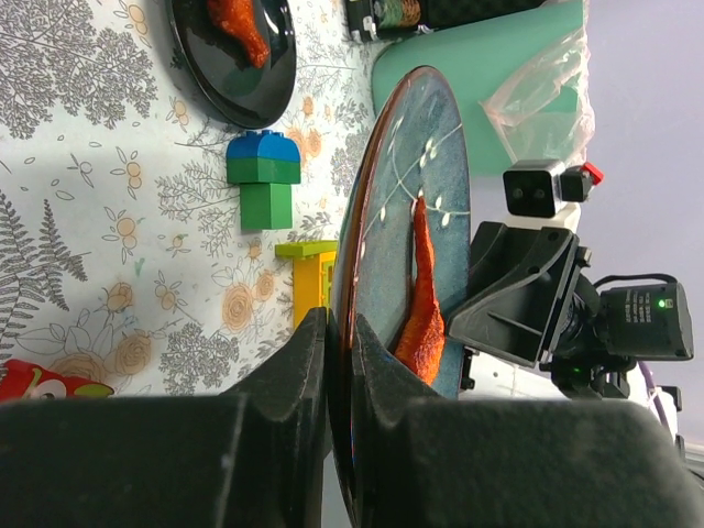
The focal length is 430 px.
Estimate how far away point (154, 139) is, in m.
0.283
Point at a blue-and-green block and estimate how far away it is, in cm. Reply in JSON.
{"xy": [265, 202], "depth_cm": 35.5}
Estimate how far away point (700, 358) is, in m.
0.716
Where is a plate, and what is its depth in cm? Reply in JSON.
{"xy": [253, 96], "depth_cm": 35.8}
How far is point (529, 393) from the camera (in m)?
0.562
